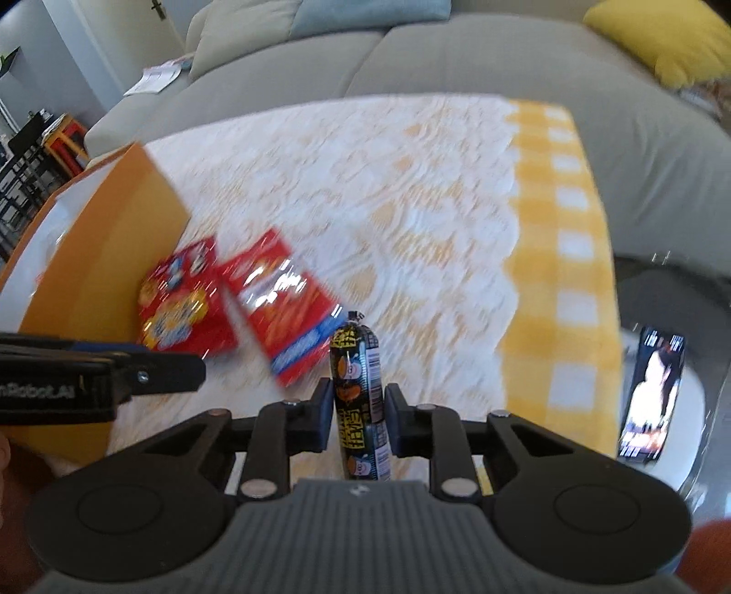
how far is the phone at pixel (x=648, y=395) from the blue cushion at pixel (x=318, y=17) in real life
a) 102.8 cm
b) 181.4 cm
c) 564.6 cm
d) 320.0 cm
Answer: a
Tell which is farther away: the phone or the blue cushion.
a) the blue cushion
b) the phone
Answer: a
Can the hand, opened 3 cm, get around the red snack packet at pixel (x=293, y=316)?
a) Yes
b) No
Answer: b
